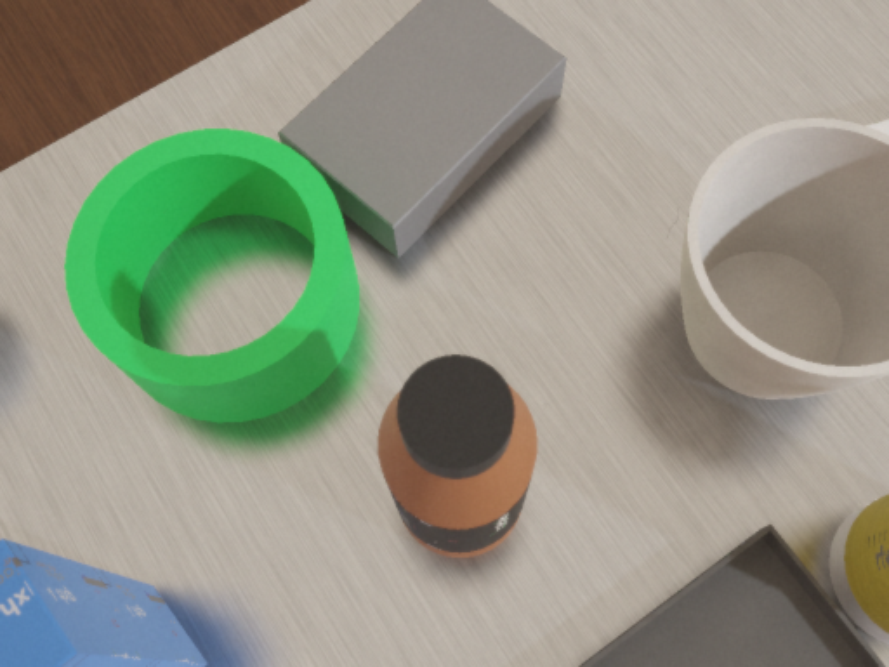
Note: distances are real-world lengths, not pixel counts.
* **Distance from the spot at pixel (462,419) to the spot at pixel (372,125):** 16.7 cm
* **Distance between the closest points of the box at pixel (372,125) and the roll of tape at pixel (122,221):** 0.7 cm
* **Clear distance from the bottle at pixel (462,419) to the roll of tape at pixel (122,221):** 4.4 cm
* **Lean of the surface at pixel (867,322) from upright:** 13°
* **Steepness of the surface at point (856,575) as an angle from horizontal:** 90°
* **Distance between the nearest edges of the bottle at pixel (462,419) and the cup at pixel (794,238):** 6.6 cm
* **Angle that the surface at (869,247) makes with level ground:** 78°
